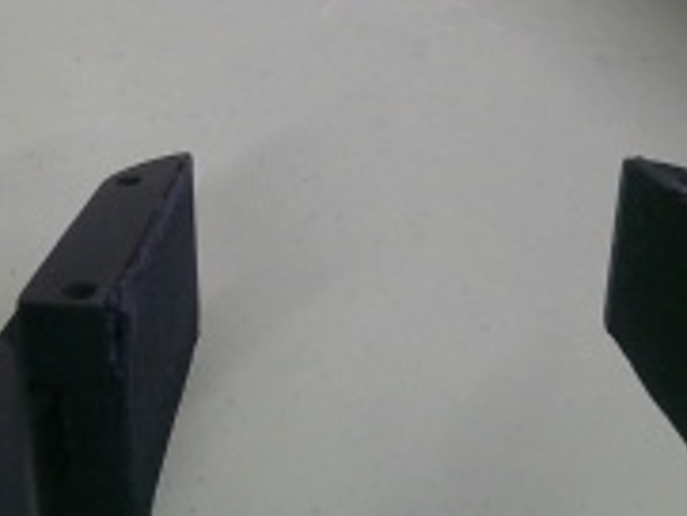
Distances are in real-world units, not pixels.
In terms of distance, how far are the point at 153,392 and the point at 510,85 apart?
0.487 feet

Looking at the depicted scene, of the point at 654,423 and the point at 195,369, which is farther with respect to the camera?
the point at 654,423

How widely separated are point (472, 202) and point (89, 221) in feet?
0.37

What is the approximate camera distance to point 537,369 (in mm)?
170

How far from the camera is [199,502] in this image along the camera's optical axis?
127 millimetres

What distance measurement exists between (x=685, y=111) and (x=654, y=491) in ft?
0.38

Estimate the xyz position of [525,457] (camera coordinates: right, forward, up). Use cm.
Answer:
(3.4, 15.9, -3.8)

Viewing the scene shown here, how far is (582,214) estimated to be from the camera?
0.20m

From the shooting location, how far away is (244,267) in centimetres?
14.8

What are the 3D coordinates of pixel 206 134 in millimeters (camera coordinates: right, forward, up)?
(-26, 156, 24)

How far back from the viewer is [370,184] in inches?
6.68

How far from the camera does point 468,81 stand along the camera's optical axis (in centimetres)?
19.8

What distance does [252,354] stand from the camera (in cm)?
14.2

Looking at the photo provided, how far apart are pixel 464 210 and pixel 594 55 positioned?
8.0cm

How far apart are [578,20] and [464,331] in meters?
0.11

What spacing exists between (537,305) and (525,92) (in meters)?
0.06

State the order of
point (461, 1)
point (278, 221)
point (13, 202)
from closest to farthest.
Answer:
point (13, 202), point (278, 221), point (461, 1)

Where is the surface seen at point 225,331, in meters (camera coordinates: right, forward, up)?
(-0.020, 0.141, -0.013)

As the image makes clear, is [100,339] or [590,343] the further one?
[590,343]

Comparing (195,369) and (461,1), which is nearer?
(195,369)

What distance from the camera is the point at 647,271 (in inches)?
3.83

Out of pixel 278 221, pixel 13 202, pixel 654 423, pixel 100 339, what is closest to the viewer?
pixel 100 339

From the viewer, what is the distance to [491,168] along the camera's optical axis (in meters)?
0.19
